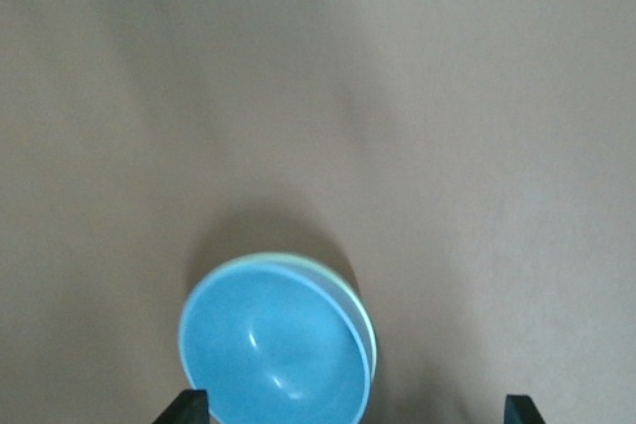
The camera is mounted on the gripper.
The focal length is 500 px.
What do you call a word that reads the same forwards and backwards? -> A palindrome
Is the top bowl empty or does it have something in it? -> The top bowl is empty.
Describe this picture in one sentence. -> A blue bowl sits nested in a pale greenish one on a plain grey-beige surface, with dark gripper tips showing at the bottom edge.
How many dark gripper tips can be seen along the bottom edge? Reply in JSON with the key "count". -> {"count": 2}
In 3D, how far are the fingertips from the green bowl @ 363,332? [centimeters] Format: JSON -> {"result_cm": 17.9}
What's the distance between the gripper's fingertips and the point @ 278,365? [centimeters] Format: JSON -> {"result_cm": 22.7}
